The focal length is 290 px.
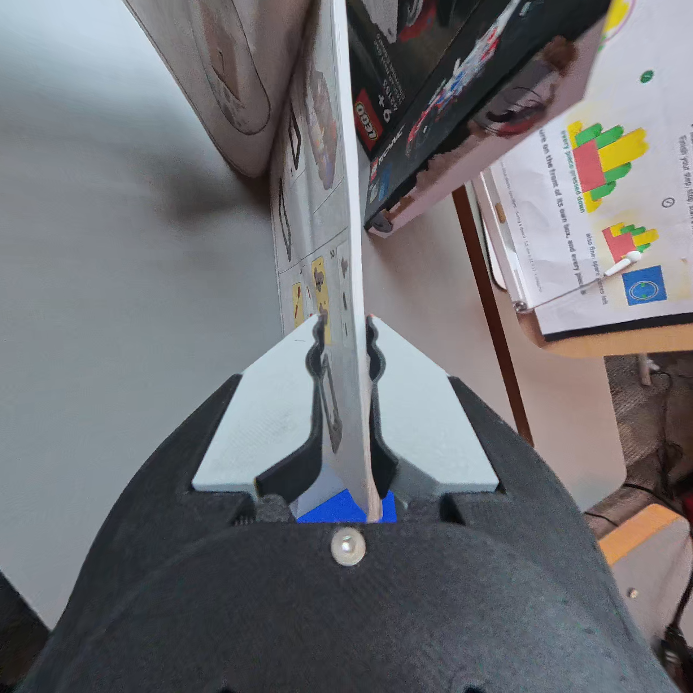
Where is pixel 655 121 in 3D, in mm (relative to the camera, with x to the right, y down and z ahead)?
(218, -159, 205)

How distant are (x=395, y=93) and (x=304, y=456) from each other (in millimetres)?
285

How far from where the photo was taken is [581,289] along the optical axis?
0.277 meters

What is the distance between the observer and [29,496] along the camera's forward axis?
0.905ft

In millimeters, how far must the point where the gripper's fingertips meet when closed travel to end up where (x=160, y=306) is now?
224

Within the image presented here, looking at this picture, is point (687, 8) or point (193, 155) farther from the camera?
point (193, 155)

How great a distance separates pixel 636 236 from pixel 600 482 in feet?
1.406

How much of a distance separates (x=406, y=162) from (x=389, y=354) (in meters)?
0.176

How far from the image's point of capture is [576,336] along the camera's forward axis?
30.0 centimetres

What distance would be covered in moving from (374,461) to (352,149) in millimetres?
123

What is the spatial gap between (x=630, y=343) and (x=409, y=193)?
0.257m

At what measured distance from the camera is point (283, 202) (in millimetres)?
242

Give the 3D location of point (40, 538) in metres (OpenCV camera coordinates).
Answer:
(-0.297, 0.186, 0.282)

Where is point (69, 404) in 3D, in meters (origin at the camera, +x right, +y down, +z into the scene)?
(-0.262, 0.055, 0.275)

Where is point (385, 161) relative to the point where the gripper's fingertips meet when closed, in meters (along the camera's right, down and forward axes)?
(0.036, -0.153, 0.111)

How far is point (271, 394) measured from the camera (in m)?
0.087

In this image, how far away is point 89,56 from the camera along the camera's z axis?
0.806 ft

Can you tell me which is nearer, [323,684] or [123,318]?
[323,684]

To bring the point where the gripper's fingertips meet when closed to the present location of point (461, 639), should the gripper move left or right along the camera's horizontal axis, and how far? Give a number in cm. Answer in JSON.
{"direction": "right", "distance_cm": 1.6}

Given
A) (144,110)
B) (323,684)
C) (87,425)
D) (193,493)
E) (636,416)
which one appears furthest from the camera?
(636,416)

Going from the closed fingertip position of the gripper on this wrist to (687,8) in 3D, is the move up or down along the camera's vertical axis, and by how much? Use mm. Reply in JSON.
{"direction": "up", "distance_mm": 192}

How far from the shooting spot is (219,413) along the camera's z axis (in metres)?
0.081

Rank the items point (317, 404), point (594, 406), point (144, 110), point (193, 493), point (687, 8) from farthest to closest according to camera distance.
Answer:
point (594, 406) > point (144, 110) > point (687, 8) > point (317, 404) > point (193, 493)

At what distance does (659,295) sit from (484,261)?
0.167 meters

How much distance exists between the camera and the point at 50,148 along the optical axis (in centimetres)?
24.8

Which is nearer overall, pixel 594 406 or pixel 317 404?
pixel 317 404

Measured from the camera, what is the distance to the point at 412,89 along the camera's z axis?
21.6 cm
